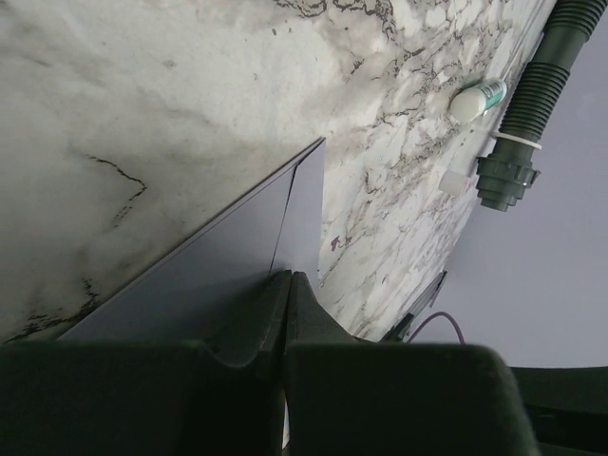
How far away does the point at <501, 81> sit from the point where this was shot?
I'd say 273 mm.
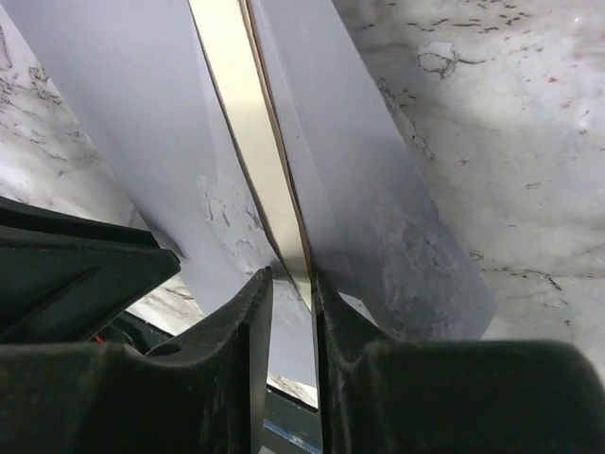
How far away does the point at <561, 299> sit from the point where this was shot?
I'd say 102 mm.
